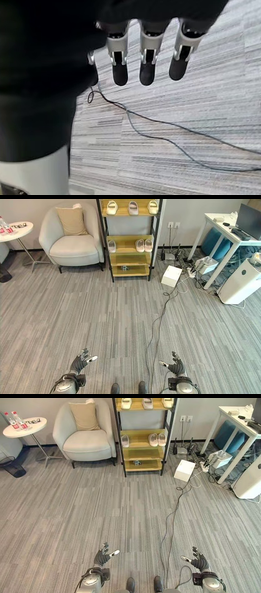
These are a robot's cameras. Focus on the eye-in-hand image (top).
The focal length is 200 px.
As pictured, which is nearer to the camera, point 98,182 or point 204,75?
point 204,75

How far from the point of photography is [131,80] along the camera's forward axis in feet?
3.14

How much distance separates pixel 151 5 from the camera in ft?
0.22

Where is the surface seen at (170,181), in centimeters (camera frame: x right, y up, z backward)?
(14.5, -30.5, -69.2)

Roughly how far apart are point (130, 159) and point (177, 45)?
75.9 centimetres

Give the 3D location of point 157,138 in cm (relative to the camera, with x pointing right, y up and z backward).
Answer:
(10.6, -16.5, -78.2)

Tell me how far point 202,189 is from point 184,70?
572mm

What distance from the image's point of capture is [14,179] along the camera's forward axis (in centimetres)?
5.7

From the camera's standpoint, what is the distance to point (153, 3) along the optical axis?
2.65 inches

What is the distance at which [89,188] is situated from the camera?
36.84 inches

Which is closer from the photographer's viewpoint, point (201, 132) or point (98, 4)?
point (98, 4)

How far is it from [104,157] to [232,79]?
0.63m

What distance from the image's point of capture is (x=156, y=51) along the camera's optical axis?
0.14 meters

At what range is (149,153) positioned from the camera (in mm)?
782

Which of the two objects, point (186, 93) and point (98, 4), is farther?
point (186, 93)

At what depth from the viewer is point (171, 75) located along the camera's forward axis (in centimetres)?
19.2

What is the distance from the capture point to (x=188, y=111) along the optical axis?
0.73 metres

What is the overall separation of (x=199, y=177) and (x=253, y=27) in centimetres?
50.2

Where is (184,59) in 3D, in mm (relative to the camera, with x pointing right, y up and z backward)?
(41, 28, -159)

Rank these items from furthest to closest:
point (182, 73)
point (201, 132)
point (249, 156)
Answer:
point (201, 132) → point (249, 156) → point (182, 73)

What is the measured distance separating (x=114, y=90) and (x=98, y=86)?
0.15m

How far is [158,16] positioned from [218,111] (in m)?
0.65

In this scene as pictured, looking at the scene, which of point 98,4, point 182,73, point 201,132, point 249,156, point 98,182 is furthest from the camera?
point 98,182
